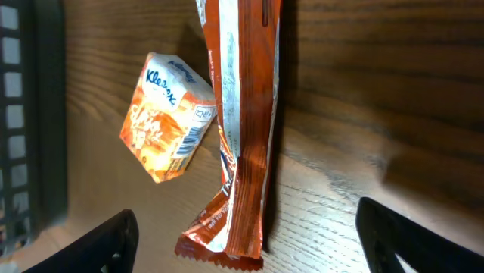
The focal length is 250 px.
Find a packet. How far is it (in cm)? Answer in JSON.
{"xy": [172, 112], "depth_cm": 14.3}
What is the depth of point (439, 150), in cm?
9.5
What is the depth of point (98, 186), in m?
0.280
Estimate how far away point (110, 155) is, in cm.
25.5
